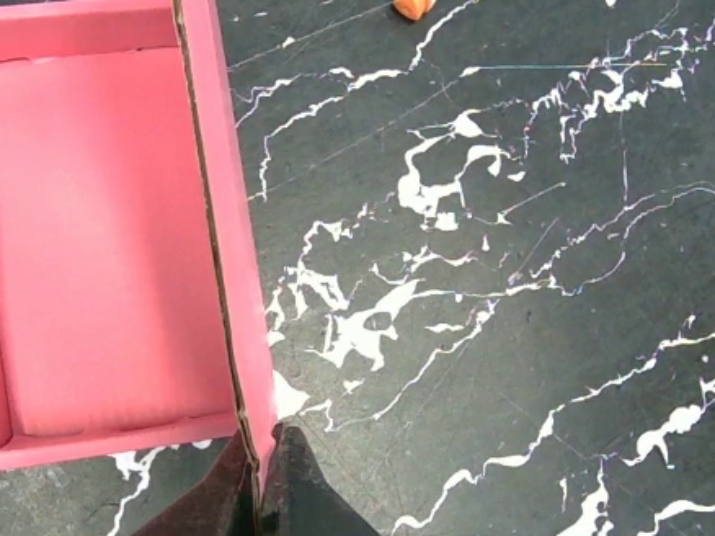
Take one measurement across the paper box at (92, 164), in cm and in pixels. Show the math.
True size: about 13.0 cm
Endpoints: (71, 2), (131, 449)
Apparent size = sqrt((131 - 71)^2 + (449 - 2)^2) = 451 px
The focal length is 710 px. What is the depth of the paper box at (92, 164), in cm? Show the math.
Depth = focal length * true size / apparent size = 710 * 13.0 / 451 = 20.5 cm
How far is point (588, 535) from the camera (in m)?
0.242
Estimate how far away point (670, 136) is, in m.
0.252
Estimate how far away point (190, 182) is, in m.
0.221
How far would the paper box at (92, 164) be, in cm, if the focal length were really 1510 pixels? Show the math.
Depth = focal length * true size / apparent size = 1510 * 13.0 / 451 = 43.5 cm
